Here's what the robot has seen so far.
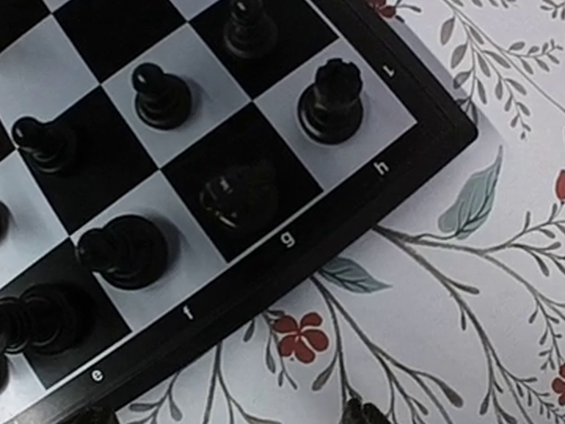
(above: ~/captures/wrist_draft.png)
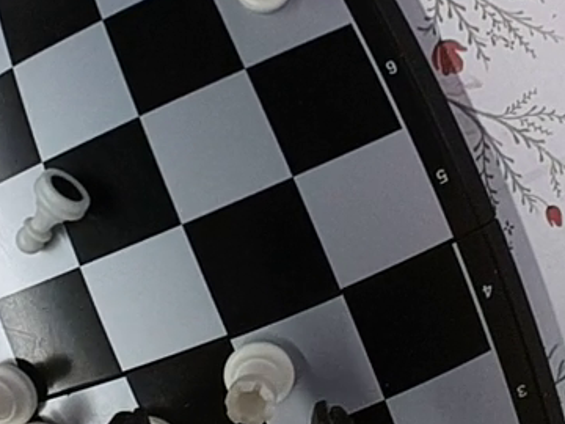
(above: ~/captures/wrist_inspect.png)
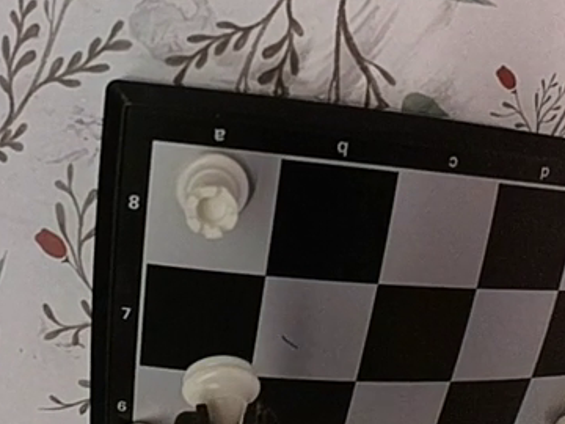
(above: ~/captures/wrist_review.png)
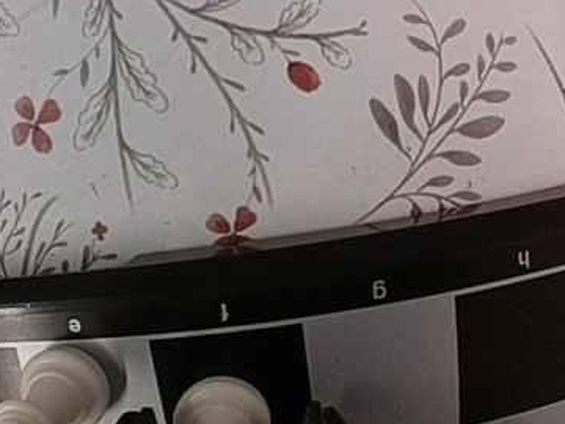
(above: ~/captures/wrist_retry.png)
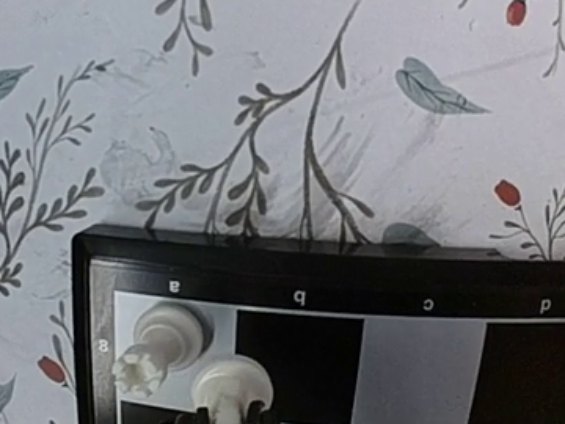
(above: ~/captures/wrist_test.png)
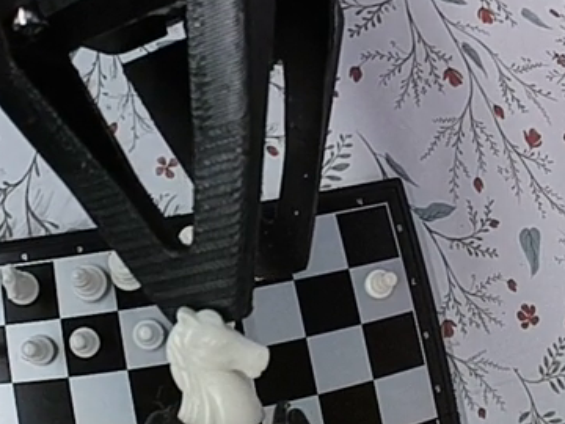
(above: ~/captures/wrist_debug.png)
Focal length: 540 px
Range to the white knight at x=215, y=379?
That's 8.9 centimeters.
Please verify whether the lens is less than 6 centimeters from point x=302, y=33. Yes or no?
no
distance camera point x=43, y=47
It's roughly 9.2 centimeters from the lens.
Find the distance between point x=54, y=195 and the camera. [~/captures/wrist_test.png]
The depth is 15.0 centimeters.
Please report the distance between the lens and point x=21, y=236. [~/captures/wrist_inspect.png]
Point x=21, y=236 sits about 13.6 centimeters away.
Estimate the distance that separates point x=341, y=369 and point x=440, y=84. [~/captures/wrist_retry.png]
About 6.6 centimeters, straight-line.
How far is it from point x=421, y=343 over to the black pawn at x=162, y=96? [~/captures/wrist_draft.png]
10.1 centimeters or so.
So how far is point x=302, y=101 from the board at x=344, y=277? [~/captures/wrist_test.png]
4.7 centimeters or so.
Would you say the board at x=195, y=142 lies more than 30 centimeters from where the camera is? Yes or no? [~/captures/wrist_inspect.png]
no
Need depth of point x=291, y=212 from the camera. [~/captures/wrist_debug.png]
The camera is 14.1 centimeters from point x=291, y=212.
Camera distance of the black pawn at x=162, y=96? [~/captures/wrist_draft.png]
13.1 centimeters from the camera.
